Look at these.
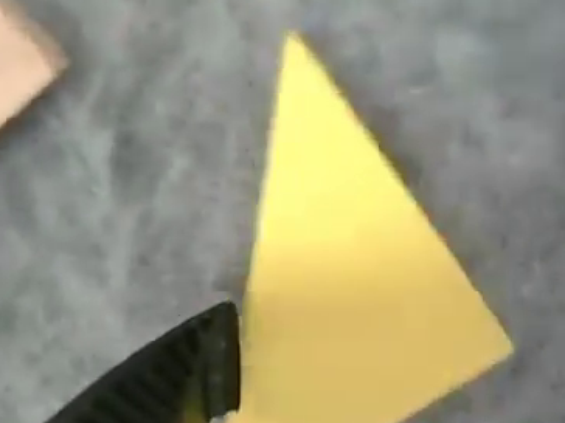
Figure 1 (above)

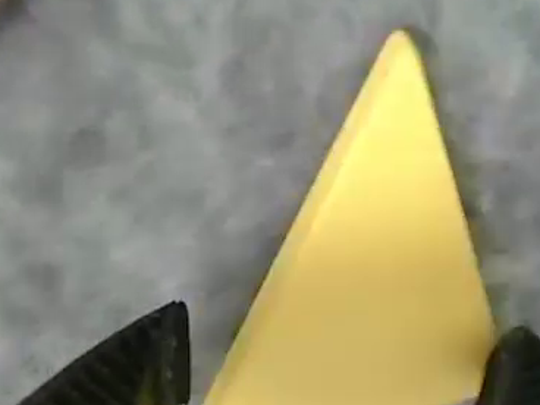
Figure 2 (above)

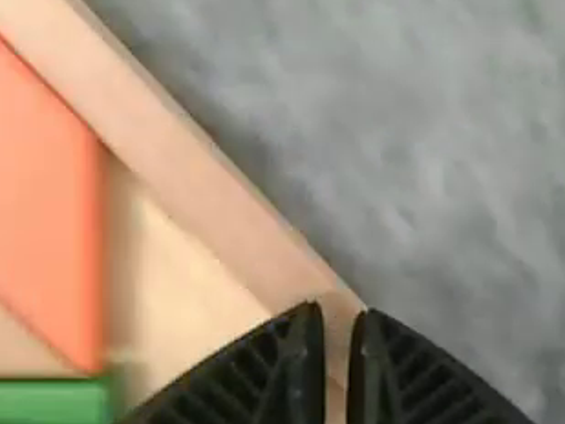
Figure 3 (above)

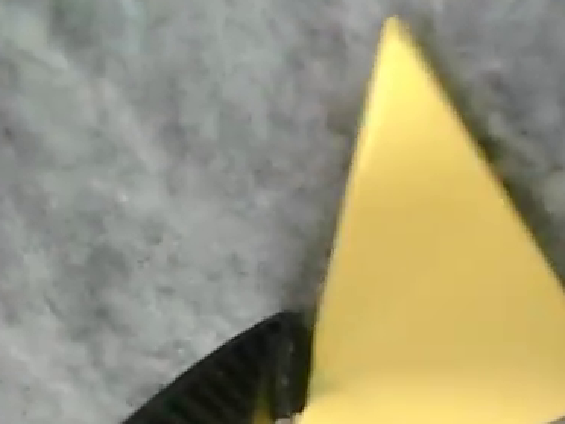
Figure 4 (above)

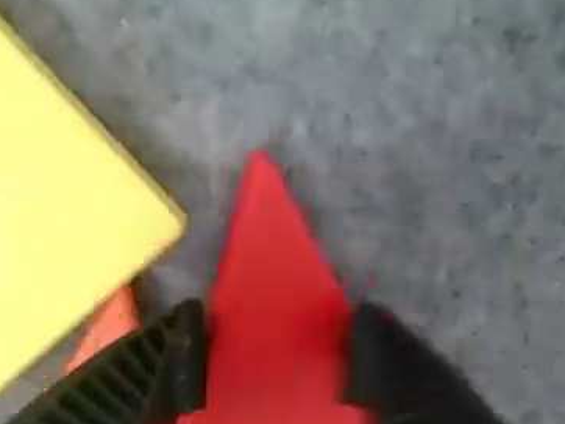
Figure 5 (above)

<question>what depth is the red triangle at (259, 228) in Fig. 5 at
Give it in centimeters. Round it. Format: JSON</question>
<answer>{"value_cm": 12}</answer>
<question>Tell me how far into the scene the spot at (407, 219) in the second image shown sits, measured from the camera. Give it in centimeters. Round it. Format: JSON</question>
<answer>{"value_cm": 11}</answer>
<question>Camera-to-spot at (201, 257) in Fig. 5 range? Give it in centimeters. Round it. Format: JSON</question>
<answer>{"value_cm": 13}</answer>
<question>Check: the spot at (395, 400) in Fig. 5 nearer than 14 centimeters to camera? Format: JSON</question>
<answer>{"value": true}</answer>
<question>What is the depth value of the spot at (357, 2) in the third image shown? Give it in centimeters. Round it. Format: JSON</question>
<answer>{"value_cm": 13}</answer>
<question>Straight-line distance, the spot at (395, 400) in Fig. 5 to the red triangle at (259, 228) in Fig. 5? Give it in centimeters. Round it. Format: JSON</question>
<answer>{"value_cm": 4}</answer>
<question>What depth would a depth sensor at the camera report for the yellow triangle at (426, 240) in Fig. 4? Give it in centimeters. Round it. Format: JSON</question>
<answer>{"value_cm": 10}</answer>
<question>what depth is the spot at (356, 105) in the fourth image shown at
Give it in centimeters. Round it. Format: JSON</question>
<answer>{"value_cm": 10}</answer>
